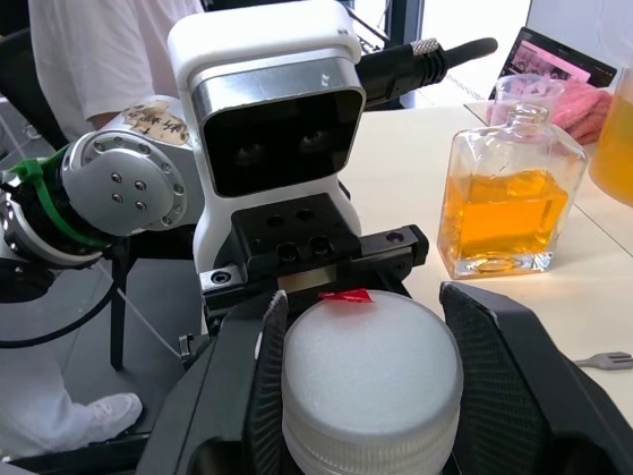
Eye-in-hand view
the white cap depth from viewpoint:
8.6 cm
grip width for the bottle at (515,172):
10.6 cm
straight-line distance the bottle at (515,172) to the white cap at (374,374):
31.7 cm
